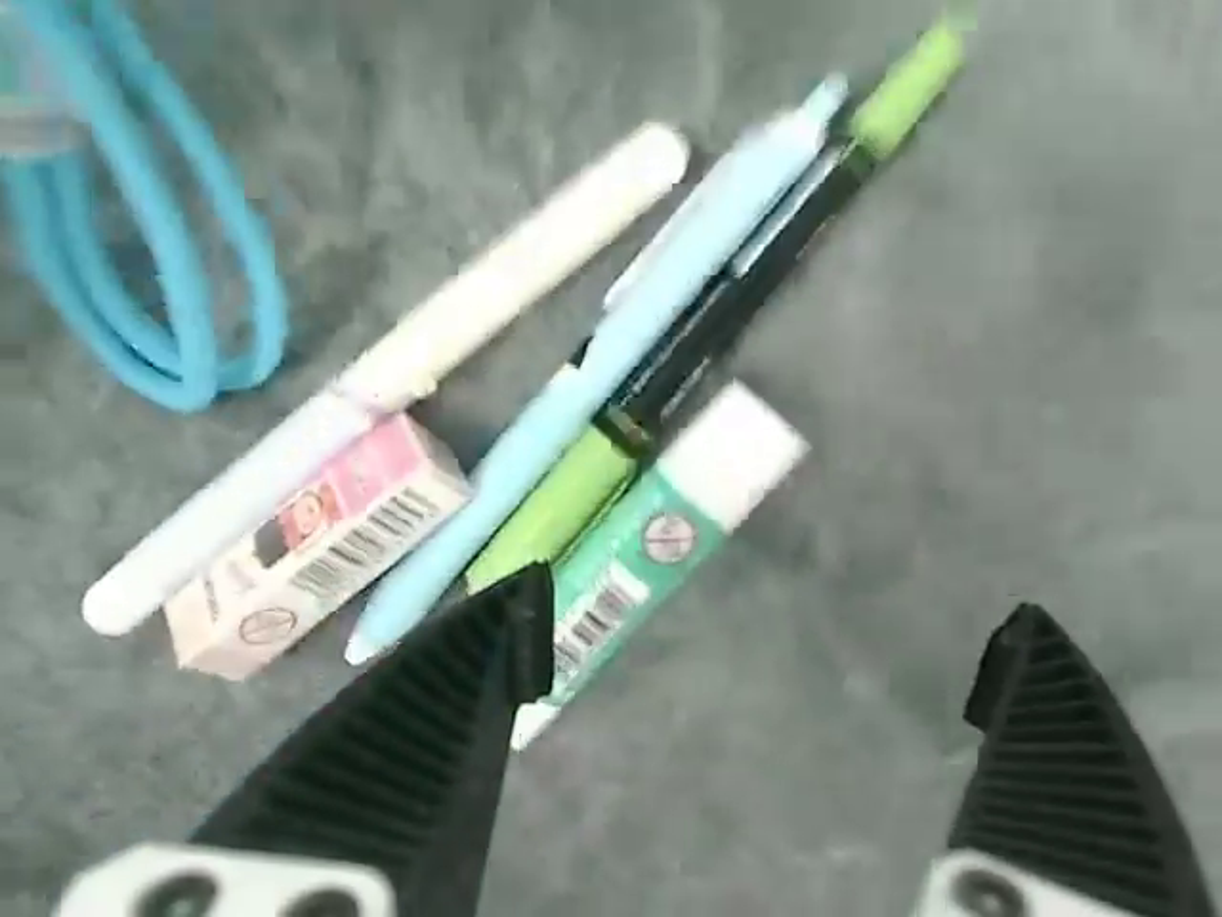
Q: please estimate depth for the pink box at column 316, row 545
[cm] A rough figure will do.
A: 15 centimeters
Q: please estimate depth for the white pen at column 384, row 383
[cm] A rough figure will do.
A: 16 centimeters
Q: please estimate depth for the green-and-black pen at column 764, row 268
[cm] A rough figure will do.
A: 16 centimeters
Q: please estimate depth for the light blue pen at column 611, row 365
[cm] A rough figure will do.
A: 16 centimeters
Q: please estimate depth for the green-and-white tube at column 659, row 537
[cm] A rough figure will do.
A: 16 centimeters
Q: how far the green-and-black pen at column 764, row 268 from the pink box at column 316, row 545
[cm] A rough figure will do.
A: 10 centimeters
